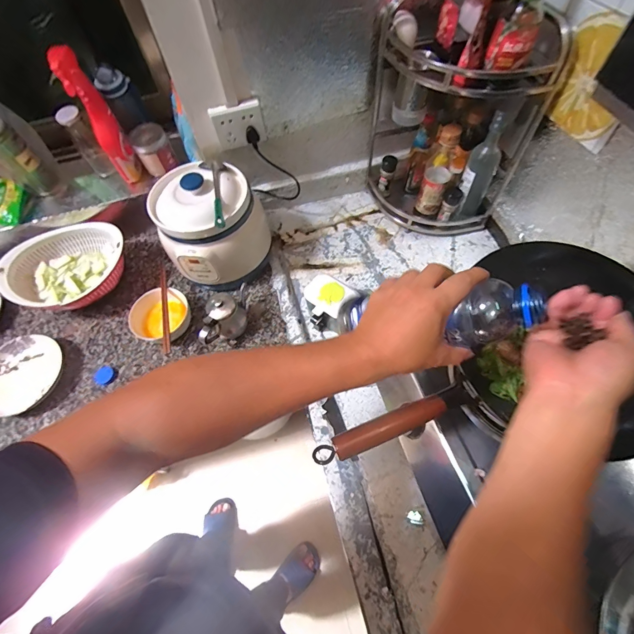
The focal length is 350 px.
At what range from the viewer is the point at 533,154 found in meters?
0.71

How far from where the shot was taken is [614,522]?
50.5 cm

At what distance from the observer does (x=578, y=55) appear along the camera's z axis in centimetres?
57.0

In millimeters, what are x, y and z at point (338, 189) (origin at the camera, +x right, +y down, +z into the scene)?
(57, -347, 953)

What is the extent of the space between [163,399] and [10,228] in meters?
0.85

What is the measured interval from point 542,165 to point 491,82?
0.671 feet

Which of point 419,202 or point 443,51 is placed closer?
point 443,51

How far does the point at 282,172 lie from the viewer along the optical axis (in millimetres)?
880

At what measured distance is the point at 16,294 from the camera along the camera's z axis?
751 mm

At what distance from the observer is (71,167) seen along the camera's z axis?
842 mm

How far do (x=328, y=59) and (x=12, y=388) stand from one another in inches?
37.53

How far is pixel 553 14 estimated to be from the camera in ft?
1.78

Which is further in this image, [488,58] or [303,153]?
[303,153]

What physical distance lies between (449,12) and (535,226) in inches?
17.47

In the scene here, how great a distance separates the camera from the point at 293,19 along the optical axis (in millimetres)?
623

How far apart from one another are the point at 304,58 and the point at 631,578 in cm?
98.4

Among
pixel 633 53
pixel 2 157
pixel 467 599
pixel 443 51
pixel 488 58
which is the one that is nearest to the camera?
pixel 467 599

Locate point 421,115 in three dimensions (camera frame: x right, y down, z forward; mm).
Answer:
(216, -418, 727)

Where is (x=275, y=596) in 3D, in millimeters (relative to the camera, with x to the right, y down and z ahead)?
(-127, 864, 1084)

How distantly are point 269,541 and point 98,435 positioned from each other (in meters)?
1.17

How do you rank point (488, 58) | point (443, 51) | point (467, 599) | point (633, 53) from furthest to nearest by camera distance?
point (443, 51), point (488, 58), point (633, 53), point (467, 599)

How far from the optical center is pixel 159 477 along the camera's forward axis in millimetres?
1275

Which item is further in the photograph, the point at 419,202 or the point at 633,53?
the point at 419,202
